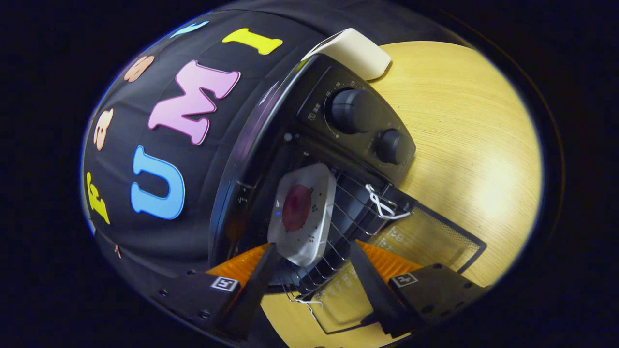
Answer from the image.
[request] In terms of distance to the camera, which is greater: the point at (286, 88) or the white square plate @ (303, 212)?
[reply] Looks like the white square plate @ (303, 212).
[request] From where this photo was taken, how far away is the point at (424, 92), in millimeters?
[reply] Roughly 186 mm.
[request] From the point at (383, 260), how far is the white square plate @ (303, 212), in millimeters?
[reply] 125 mm or so.
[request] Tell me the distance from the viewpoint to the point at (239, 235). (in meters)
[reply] That's 0.113 m.
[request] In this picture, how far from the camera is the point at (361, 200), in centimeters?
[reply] About 18.9 cm.
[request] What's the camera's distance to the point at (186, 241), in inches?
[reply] That's 21.5 in.
